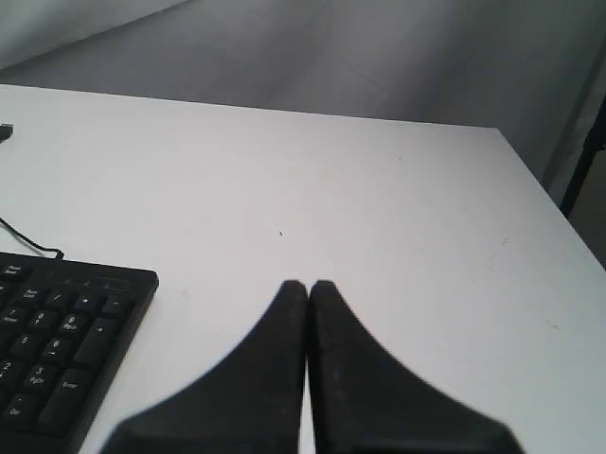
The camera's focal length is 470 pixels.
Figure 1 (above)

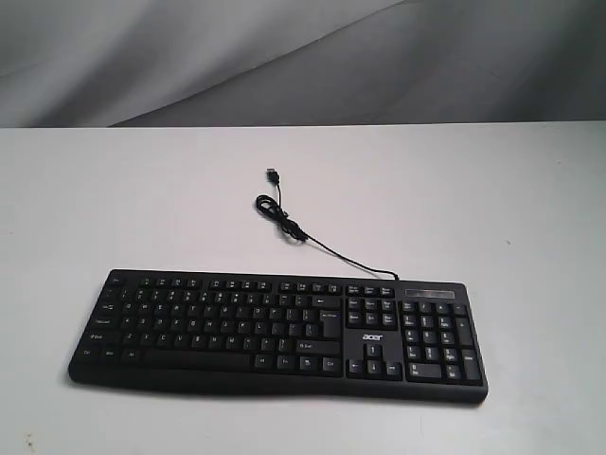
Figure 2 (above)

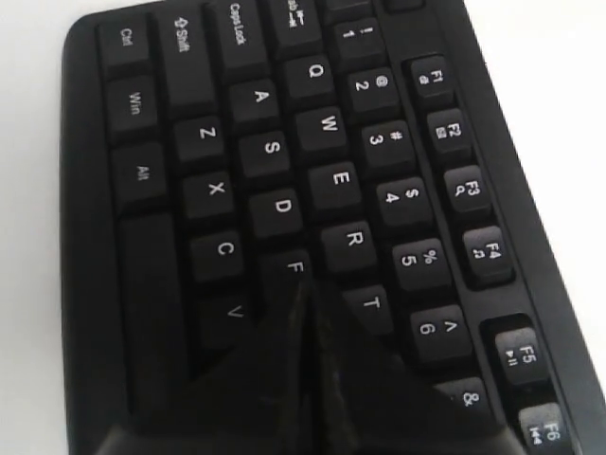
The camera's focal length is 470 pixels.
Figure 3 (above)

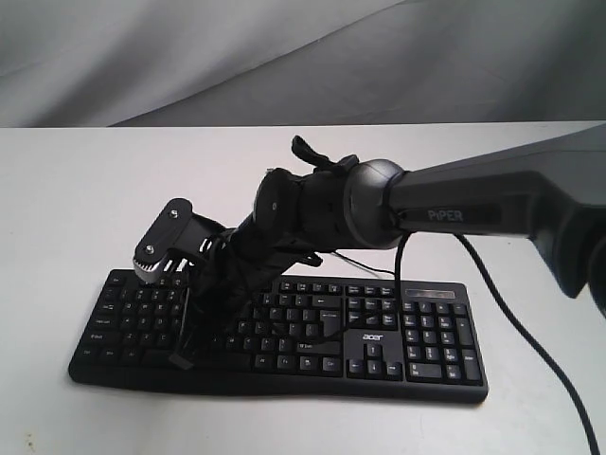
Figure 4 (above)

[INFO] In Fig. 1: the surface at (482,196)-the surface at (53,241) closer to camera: the surface at (53,241)
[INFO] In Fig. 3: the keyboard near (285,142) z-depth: 15 centimetres
